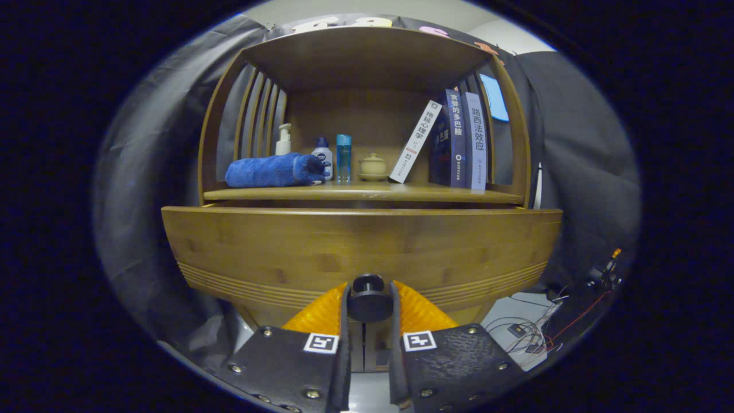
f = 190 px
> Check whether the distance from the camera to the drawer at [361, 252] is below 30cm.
yes
